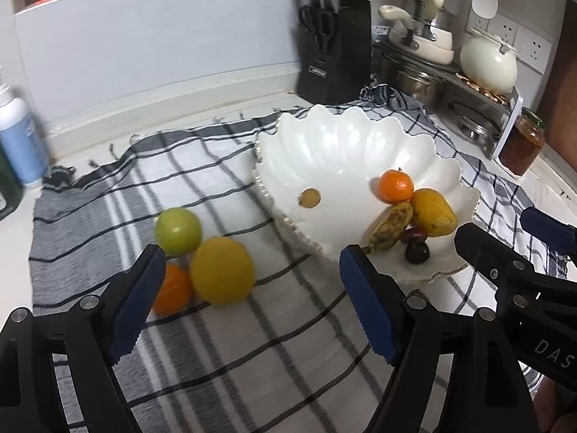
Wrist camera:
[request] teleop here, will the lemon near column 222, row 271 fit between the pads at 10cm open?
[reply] yes
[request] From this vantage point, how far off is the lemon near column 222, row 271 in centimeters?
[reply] 20.4cm
